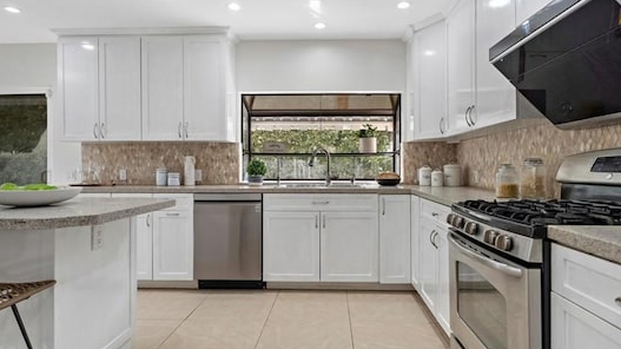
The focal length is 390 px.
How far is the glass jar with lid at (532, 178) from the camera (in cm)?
235.9
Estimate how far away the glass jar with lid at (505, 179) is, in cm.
243.0
